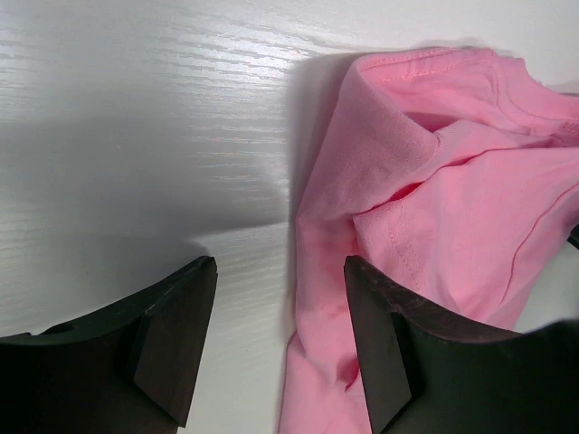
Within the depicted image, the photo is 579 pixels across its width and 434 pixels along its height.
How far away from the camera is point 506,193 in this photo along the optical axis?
0.704 feet

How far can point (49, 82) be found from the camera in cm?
9.8

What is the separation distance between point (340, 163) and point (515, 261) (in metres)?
0.197

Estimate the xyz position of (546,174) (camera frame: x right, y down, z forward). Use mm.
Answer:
(157, -29, 215)

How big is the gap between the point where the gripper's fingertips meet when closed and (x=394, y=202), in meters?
0.055

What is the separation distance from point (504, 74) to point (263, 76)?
12.7 cm

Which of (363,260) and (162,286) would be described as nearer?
(162,286)

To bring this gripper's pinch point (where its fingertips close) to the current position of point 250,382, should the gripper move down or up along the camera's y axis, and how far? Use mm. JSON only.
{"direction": "down", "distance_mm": 74}

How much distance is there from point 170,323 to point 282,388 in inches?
5.59

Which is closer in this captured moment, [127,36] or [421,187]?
[127,36]

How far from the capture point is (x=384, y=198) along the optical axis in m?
0.146

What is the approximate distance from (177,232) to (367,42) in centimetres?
10.7

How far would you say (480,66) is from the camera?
16.3cm

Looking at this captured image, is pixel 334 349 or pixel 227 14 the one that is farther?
pixel 334 349

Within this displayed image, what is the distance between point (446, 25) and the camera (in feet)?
0.513

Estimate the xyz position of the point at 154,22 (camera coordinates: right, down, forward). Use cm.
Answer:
(-4.1, -6.0, 10.4)

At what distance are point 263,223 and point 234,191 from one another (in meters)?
0.022

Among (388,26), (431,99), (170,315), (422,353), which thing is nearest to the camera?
(422,353)

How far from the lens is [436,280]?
0.188m

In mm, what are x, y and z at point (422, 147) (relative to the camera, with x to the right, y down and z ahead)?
(45, -26, 121)

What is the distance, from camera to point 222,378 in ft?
0.608

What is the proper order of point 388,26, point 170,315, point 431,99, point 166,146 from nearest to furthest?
point 170,315, point 166,146, point 388,26, point 431,99

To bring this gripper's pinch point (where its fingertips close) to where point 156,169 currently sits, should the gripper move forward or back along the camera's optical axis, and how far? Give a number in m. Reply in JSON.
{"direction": "back", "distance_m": 0.027}

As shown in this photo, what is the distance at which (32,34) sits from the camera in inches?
3.64

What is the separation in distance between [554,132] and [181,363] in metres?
0.256

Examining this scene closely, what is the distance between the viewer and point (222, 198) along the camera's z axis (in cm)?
14.0

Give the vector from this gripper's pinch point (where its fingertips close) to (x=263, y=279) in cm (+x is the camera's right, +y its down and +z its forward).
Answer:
(-0.8, 1.1, 2.0)
